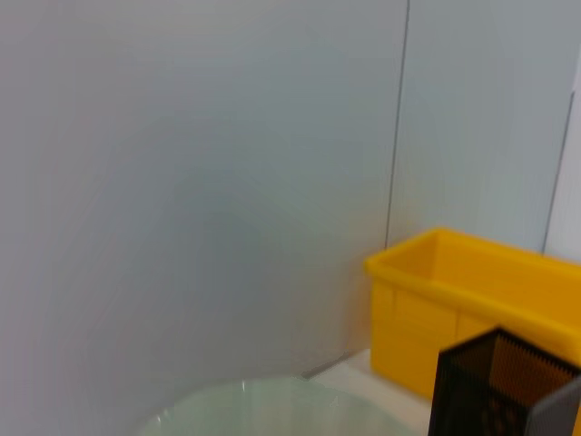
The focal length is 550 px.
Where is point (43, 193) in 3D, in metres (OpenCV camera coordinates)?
(-0.139, -0.015, 0.322)

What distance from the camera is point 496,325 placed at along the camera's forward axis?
1.473 ft

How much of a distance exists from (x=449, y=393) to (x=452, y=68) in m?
0.341

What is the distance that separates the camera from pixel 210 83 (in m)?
0.380

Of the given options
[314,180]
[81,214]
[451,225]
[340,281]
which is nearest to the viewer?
[81,214]

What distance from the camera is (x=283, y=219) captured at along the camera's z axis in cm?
46.5

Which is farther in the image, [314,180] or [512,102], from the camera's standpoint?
[512,102]

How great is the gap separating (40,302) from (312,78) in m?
0.260

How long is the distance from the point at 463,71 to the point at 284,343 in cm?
34.3

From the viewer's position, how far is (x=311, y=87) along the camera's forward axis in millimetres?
447

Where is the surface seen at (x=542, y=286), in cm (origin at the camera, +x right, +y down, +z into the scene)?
(25.1, 6.5, 54.4)

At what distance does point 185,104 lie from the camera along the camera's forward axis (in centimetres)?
37.1

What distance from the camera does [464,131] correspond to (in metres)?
0.627

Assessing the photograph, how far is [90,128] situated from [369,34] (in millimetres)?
262

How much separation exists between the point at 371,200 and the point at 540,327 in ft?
0.625

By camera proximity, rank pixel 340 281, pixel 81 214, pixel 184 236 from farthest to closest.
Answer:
pixel 340 281 → pixel 184 236 → pixel 81 214

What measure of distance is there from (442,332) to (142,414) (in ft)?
0.850

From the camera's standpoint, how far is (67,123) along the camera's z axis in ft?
1.053

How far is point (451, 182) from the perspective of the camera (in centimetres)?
63.9

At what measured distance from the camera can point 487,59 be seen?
2.038ft

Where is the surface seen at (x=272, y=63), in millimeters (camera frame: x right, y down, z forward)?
(-9, -117, 412)

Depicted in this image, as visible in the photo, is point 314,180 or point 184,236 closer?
point 184,236

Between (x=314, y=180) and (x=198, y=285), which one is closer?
(x=198, y=285)
